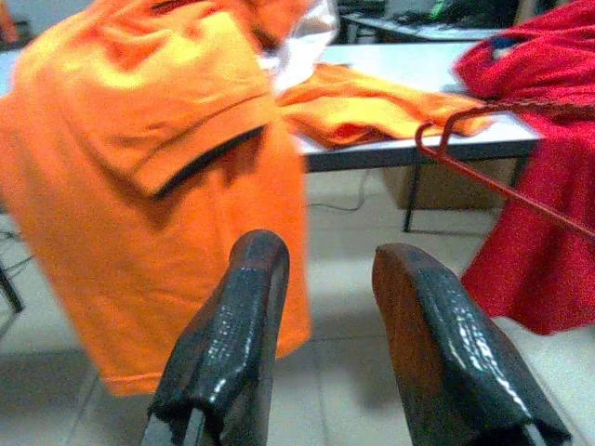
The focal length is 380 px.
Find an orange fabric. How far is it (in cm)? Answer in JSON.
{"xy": [131, 88], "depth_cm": 23.6}
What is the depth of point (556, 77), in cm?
40.1
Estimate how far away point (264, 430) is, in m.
0.07
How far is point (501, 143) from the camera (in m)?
0.37
